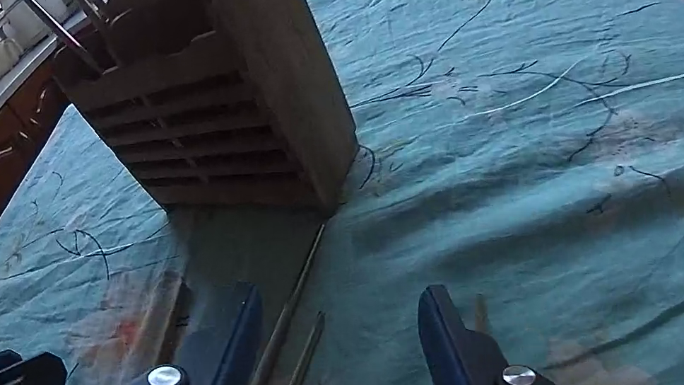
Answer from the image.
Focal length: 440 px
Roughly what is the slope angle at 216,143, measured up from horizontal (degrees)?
89
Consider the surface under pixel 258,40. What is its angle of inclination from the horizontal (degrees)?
90
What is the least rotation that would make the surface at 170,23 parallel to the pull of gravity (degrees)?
27
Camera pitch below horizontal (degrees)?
42
